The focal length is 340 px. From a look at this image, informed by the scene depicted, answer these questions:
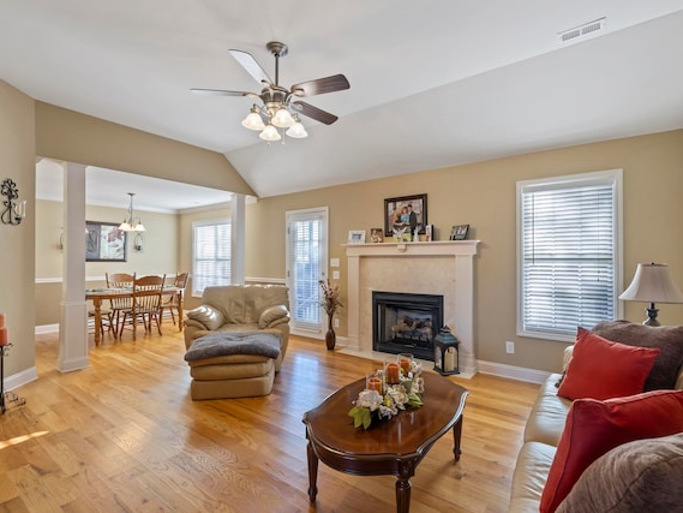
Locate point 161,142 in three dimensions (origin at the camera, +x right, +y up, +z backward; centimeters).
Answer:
(-244, 155, -478)

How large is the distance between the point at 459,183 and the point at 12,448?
14.9ft

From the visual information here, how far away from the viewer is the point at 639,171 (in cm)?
305

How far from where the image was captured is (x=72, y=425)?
2728 millimetres

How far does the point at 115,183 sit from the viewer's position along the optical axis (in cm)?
550

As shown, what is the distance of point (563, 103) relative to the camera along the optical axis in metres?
2.95

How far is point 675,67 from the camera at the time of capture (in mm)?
2424

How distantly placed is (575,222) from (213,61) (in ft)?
12.1

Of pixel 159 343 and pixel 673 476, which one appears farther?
pixel 159 343

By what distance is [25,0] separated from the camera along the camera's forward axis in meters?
2.28

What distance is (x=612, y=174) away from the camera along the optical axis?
125 inches

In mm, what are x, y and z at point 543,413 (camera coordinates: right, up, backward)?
(1081, -841, -1805)

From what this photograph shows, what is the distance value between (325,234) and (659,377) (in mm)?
4272

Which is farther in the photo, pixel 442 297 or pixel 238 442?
pixel 442 297

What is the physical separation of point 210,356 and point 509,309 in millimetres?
3099

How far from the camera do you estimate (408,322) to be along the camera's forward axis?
15.1 ft

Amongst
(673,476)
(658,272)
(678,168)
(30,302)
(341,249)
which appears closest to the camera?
(673,476)

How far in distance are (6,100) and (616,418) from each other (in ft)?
16.3

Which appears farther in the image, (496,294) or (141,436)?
(496,294)

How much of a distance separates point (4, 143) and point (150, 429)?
304 centimetres

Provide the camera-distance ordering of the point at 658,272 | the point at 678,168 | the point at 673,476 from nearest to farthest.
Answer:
the point at 673,476, the point at 658,272, the point at 678,168

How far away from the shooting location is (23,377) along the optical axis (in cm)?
363

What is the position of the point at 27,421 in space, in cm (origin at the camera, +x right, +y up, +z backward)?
(-248, -130, -282)
